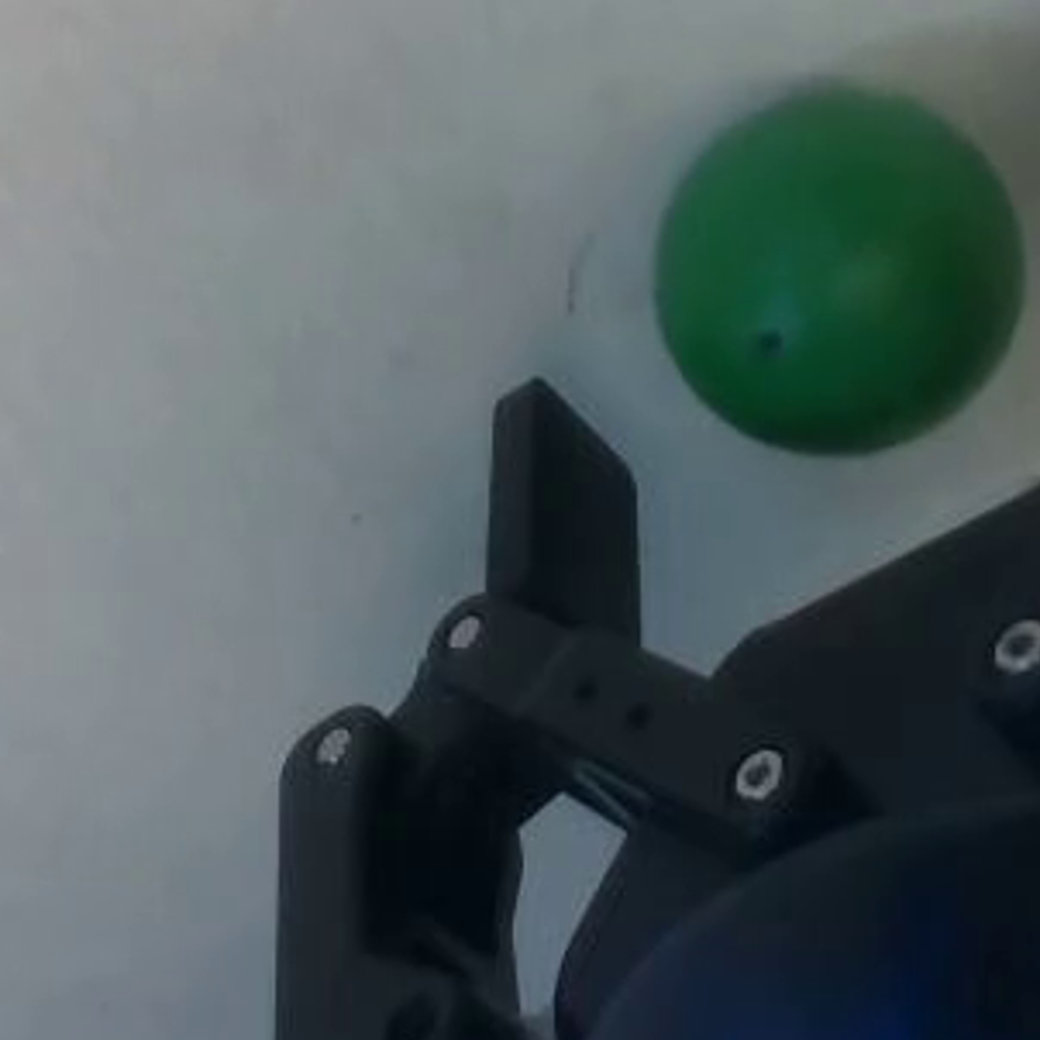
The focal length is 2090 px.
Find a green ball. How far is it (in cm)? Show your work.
Pixel: (838, 242)
Edge pixels: (659, 268), (1021, 268)
Size in the image = 1021 - 659 = 362 px
Physical size ≈ 4.2 cm
Depth = focal length · physical size / size in the image = 2090 · 4.2 / 362 = 24.2 cm
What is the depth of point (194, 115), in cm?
26.4
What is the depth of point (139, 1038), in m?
0.408
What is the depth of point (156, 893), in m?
0.376
